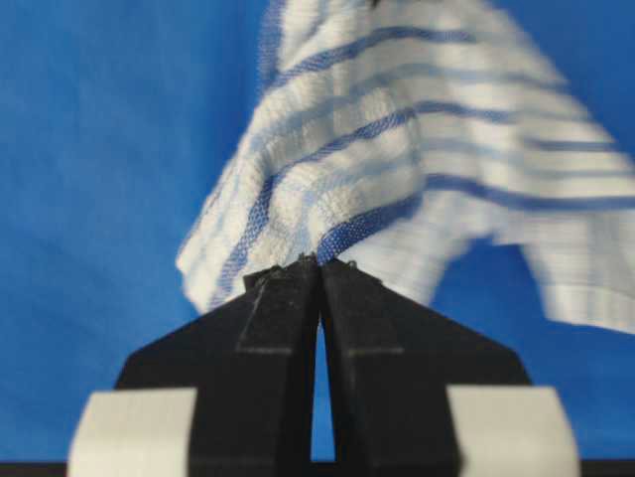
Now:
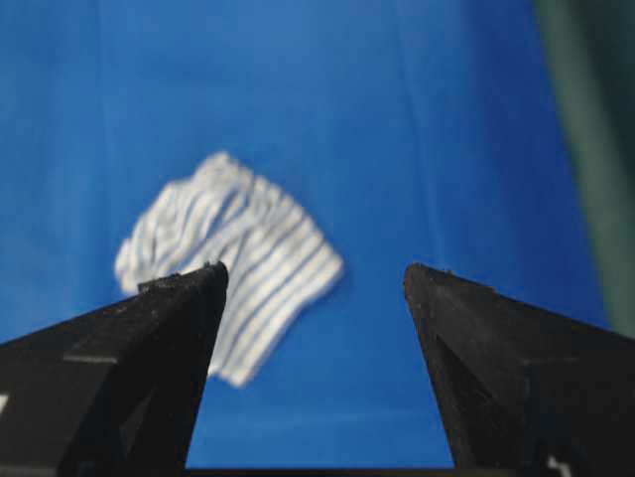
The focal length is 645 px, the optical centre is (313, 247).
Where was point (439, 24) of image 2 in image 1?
out of view
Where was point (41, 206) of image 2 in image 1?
[140, 33]
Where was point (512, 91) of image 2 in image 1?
out of view
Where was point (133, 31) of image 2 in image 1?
out of view
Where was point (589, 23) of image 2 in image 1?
out of view
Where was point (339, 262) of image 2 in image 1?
out of view
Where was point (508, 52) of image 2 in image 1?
out of view
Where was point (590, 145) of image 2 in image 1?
out of view
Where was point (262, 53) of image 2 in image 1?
out of view
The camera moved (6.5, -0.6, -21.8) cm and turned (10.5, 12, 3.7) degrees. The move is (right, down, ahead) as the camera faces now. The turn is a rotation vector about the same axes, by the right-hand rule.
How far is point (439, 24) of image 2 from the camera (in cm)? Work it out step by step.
Match in image 1: out of view, so can't triangulate
Depth by eye ≈ 64.8 cm
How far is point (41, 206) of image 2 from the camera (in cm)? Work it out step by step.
Match in image 1: (140, 33)
Lens distortion: small
With the camera's turn undone = (140, 33) rotated by (-10.5, -12, -3.7) degrees = (-15, 162)
Shift in x = -15 - 41 = -56 px
Pixels from centre = -15 - 313 = -328 px
Depth = (focal length · move right - pixels from centre · move ahead) / shift = (645 · 6.5 - (-328) · (-21.8)) / (-56) = (4192.5 - 7150.4) / (-56) = -2957.9 / (-56) = 52.8 cm
